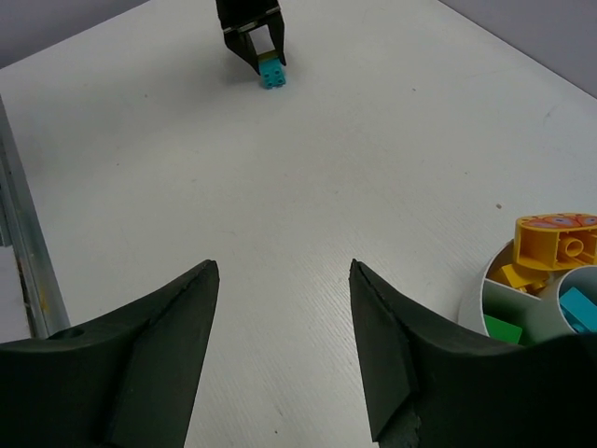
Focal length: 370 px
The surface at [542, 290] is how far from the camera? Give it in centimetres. about 28.0cm
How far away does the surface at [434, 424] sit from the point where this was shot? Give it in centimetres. about 6.6cm
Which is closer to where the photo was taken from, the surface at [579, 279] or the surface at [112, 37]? the surface at [579, 279]
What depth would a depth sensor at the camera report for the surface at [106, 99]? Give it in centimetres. about 58.2cm
